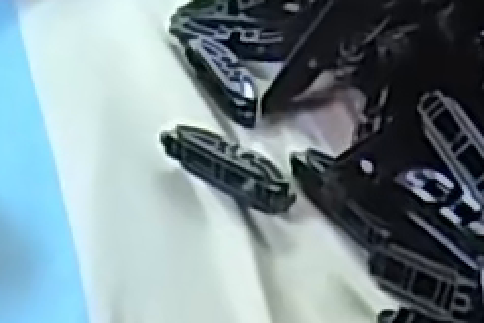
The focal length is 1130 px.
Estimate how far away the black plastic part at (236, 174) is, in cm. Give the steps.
Edge pixels: (165, 130), (291, 205)
Actual size ~ 7.1 cm
Apparent size = sqrt((291 - 165)**2 + (205 - 130)**2) = 147 px
Distance = focal length * actual size / apparent size = 1130 * 7.1 / 147 = 54.6 cm
